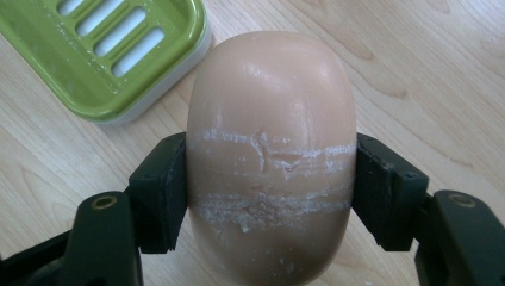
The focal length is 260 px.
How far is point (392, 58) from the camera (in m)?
0.165
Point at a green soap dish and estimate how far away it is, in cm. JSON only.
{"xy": [110, 50], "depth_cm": 16.1}
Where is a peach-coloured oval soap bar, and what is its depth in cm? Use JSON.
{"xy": [270, 143], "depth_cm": 7.4}
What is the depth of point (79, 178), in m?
0.173
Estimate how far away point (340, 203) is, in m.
0.082
